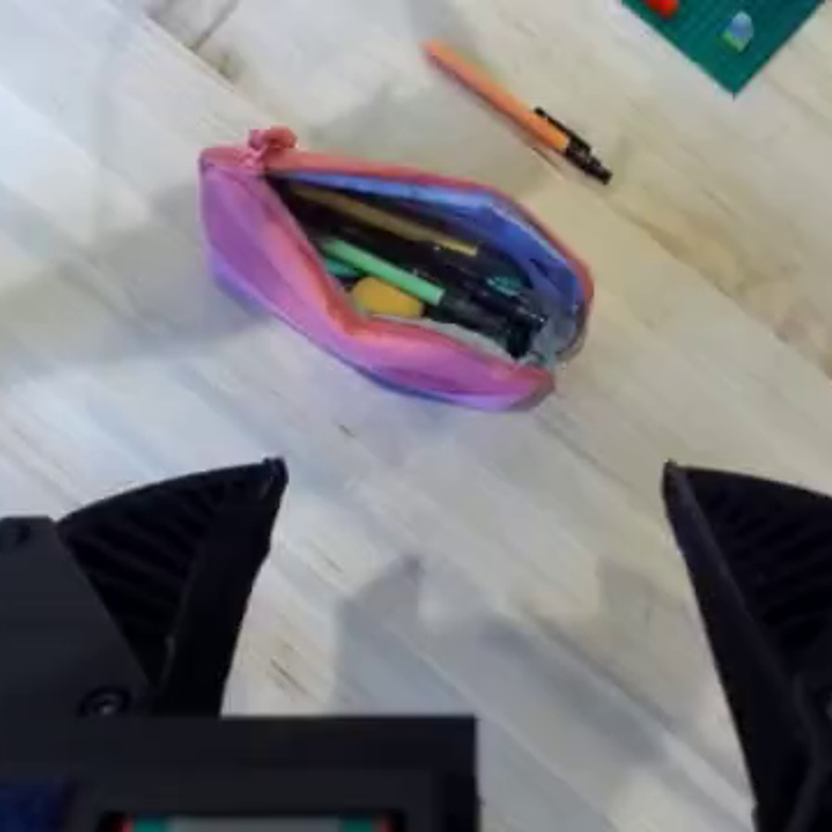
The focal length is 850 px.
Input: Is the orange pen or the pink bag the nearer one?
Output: the pink bag
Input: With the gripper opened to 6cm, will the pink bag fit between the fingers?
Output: no
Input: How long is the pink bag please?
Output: 21.7cm
